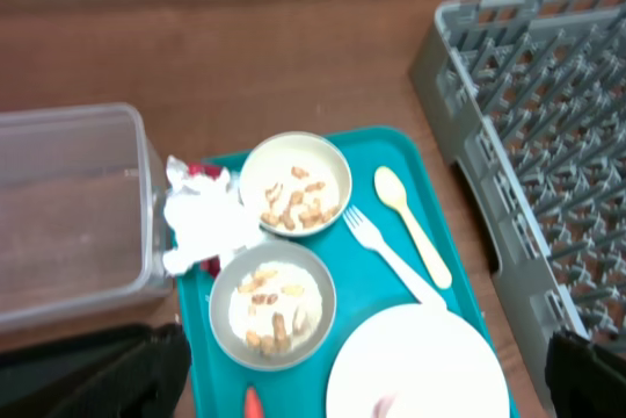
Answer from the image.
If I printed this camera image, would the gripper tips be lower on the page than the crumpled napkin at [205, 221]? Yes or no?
Yes.

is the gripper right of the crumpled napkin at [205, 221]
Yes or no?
Yes.

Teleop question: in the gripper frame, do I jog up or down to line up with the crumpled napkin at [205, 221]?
down

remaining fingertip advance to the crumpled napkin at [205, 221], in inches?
10.1

